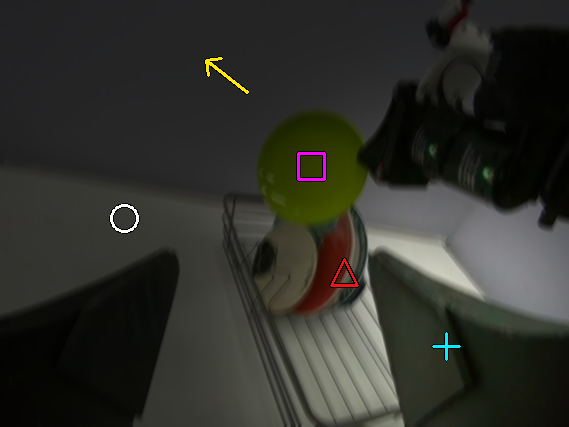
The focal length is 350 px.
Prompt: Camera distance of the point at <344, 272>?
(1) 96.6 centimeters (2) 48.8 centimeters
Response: (2) 48.8 centimeters

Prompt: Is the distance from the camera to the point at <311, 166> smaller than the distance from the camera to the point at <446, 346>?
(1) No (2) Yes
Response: (1) No

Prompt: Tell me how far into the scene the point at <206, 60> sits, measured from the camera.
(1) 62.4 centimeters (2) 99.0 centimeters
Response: (1) 62.4 centimeters

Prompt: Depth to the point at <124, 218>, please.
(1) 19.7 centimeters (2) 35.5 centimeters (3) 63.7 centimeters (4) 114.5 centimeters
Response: (3) 63.7 centimeters

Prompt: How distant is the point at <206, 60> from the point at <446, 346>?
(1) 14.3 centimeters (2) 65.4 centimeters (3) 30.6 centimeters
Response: (2) 65.4 centimeters

